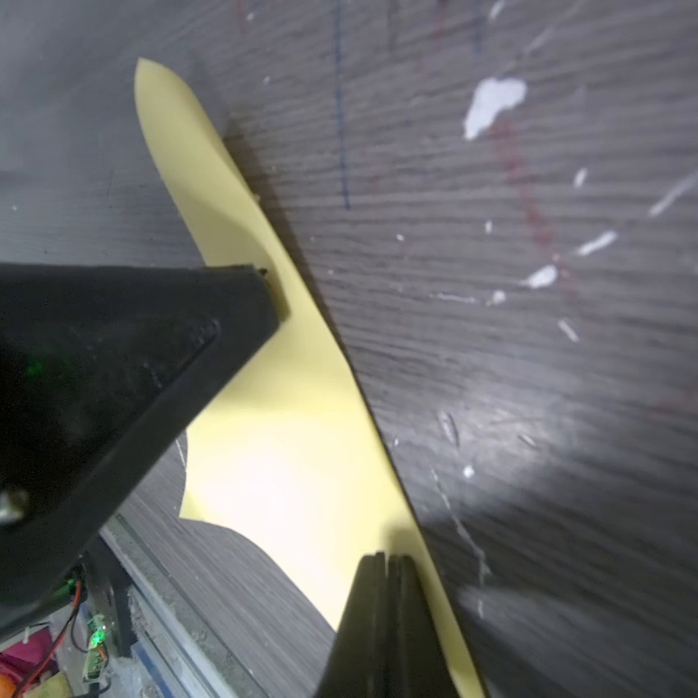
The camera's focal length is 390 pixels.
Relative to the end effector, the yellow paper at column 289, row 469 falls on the left.
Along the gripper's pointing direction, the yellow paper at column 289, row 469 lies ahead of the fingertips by 0.03m.
